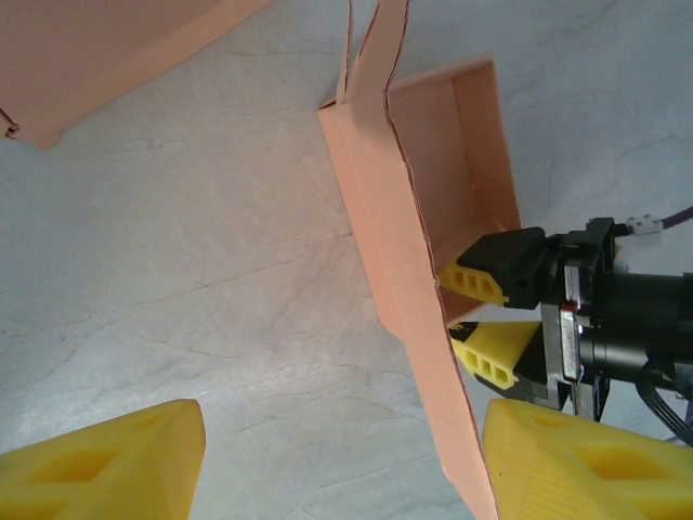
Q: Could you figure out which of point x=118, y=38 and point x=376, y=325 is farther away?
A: point x=376, y=325
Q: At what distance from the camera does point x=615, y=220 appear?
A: 0.397m
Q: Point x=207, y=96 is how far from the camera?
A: 0.227m
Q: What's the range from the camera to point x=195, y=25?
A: 0.185m
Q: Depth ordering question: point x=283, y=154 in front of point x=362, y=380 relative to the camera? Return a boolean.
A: true
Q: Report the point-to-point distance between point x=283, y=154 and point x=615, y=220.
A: 0.329m
